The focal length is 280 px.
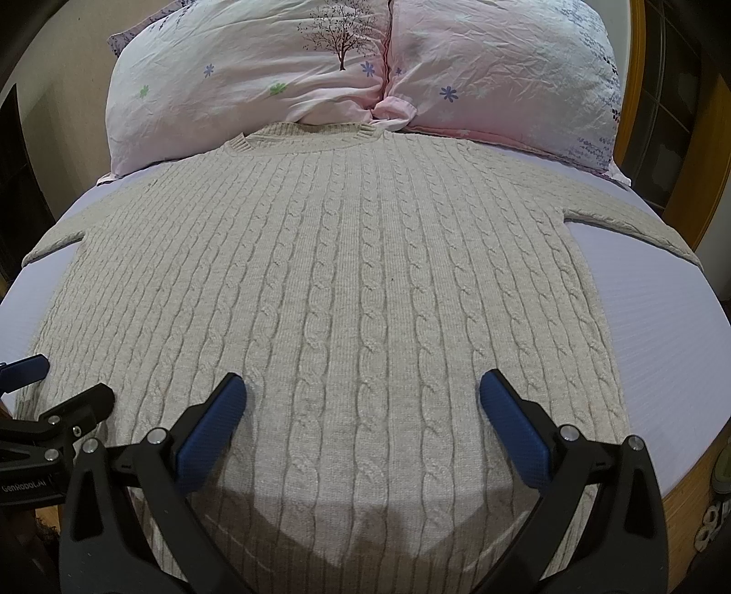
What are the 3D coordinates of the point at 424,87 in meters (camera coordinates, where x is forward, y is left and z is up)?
(0.300, -0.086, 0.305)

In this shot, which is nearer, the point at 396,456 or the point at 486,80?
the point at 396,456

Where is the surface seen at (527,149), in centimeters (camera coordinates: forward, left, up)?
(33.9, -26.3, 24.7)

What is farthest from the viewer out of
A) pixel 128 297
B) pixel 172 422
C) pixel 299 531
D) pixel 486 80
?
pixel 486 80

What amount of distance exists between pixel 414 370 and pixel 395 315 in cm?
3.1

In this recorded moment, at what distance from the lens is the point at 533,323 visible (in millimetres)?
133

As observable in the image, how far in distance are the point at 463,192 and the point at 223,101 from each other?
34.8cm

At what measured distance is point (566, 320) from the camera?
0.133 meters

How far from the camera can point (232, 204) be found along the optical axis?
0.216 meters

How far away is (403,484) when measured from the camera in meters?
0.089

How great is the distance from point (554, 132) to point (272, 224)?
44.4 cm

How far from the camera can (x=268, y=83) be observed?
28.0 centimetres

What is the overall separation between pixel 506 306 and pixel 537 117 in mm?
373

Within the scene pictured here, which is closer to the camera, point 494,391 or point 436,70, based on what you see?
point 494,391

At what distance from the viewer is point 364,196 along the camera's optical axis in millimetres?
215

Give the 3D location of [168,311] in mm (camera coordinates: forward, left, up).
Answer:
(140, 118, -4)

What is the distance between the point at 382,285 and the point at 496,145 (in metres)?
0.360

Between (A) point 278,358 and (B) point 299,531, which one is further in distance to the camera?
(A) point 278,358

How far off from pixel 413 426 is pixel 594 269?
0.651 ft

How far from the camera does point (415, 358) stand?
0.124m

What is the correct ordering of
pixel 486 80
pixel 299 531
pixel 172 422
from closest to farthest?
1. pixel 299 531
2. pixel 172 422
3. pixel 486 80

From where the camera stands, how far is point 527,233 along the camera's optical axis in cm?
18.7

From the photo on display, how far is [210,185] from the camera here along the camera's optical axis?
9.77 inches
